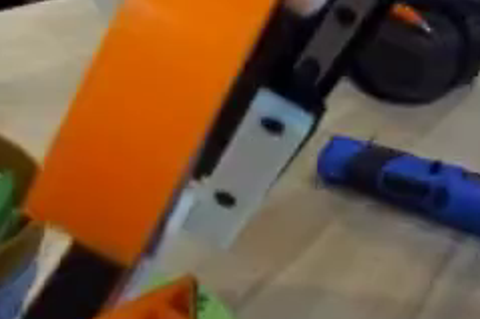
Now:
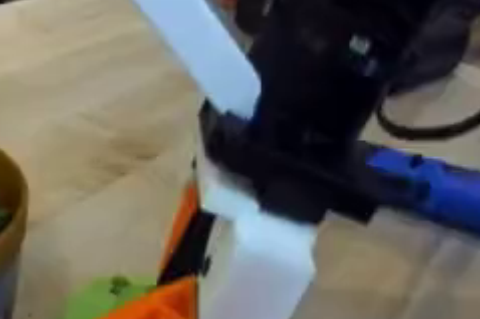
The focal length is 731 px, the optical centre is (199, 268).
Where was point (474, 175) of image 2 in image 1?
out of view
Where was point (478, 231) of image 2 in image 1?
out of view
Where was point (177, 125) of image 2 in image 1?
hidden
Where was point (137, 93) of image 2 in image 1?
hidden
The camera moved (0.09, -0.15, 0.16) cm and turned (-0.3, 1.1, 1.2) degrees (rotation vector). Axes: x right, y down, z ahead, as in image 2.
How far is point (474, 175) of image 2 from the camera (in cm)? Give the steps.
In image 1: out of view, so can't triangulate
Estimated depth ≈ 56.2 cm
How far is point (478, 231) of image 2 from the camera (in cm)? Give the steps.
In image 1: out of view, so can't triangulate
Estimated depth ≈ 57.4 cm
